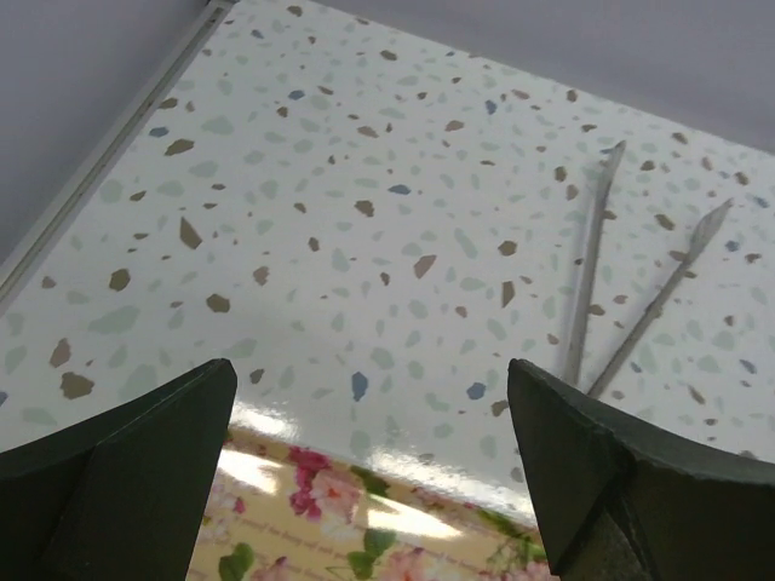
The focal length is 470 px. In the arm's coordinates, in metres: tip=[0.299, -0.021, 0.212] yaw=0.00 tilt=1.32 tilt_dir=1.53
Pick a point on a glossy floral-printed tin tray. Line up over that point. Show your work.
Glossy floral-printed tin tray: at (292, 513)
Where the gripper would land: (338, 460)
Offset right in the picture ≈ -0.028 m
Offset up in the picture ≈ -0.033 m
Picture right, in the arm's axes = (cos(yaw), sin(yaw)) = (cos(0.00), sin(0.00)) = (1.000, 0.000)
Picture up, in the arm's axes = (-sin(yaw), cos(yaw)) = (0.000, 1.000)
Move = offset right * picture right + offset up * picture up = -0.028 * (1.000, 0.000) + (-0.033) * (0.000, 1.000) = (-0.028, -0.033) m
Target = tip + move = (0.299, -0.021) + (-0.028, -0.033) = (0.271, -0.054) m
Distance to move = sqrt((-0.028)^2 + (-0.033)^2) = 0.043 m
Lined up already (within 0.02 m)? 0.043 >= 0.02, so no
